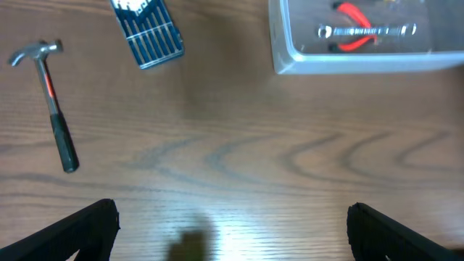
- measured fingertip distance to the blue drill-bit case located at (152, 33) (centimetres): 32.0
- the dark rounded handle located at (69, 162) depth (centimetres): 31.5
- the hammer located at (39, 49) fingertip range (centimetres): 37.8
- lateral correction for the dark rounded handle located at (69, 162) (centimetres): left by 22.0
